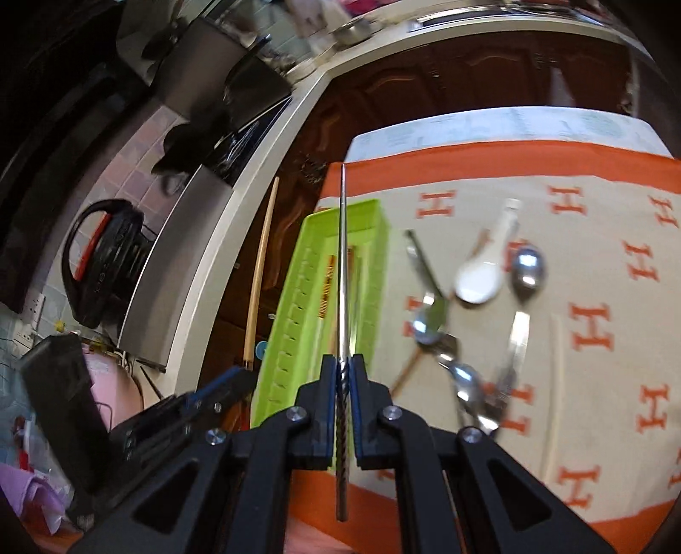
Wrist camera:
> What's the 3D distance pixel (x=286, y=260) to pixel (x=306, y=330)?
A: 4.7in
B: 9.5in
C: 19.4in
B
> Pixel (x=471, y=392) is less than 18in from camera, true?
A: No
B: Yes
B
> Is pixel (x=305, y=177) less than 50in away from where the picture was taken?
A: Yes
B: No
A
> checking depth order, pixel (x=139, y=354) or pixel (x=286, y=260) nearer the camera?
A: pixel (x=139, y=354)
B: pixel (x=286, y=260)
A
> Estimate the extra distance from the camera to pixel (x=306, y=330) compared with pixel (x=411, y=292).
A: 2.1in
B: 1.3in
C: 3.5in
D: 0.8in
A
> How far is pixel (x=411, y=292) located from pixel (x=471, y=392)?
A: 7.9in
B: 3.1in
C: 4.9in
C
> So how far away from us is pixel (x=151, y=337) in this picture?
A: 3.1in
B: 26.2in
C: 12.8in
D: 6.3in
C
